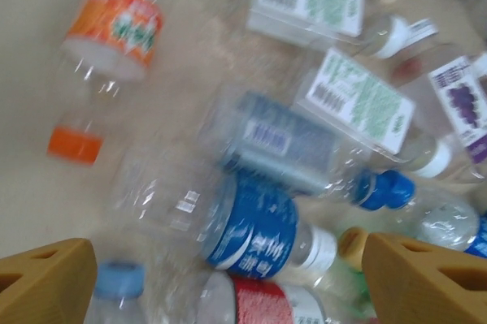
(1) Say whether the blue-labelled bottle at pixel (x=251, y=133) appears up or down from the light-blue label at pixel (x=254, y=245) in the image.
Solution: Up.
(2) fingertips past the blue-labelled bottle after moving the gripper 3.9 inches forward?
Solution: Nope.
(3) Tell me if the light-blue label is on the left or right side of the fingertips as seen in the image.
Solution: Right.
(4) Quick check: if the gripper pushes 5.1 inches straight ahead, do the fingertips go beyond the light-blue label?
Solution: Yep.
(5) Horizontally, does moving the gripper right lead toward the blue-labelled bottle?
Solution: Yep.
